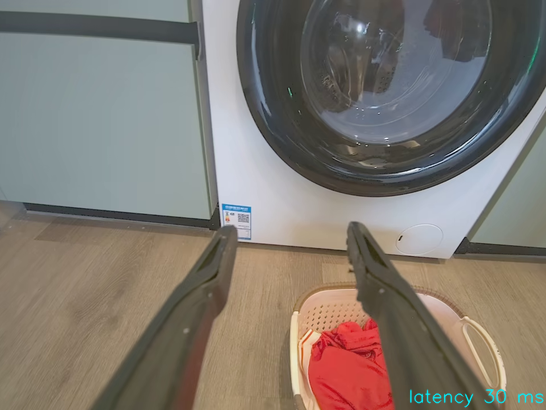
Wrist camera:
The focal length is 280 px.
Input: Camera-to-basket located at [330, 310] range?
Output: Around 50.9 centimetres.
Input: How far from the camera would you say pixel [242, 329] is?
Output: About 57.2 centimetres from the camera.
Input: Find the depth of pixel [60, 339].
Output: Its depth is about 55.7 centimetres.
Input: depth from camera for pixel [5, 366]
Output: Somewhere near 51.4 centimetres.
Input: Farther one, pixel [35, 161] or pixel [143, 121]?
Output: I think pixel [35, 161].
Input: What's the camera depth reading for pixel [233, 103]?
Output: Around 49.2 centimetres.
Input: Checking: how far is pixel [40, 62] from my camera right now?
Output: Approximately 48.7 centimetres.
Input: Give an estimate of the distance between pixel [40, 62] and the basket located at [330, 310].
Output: Looks like 66.5 centimetres.
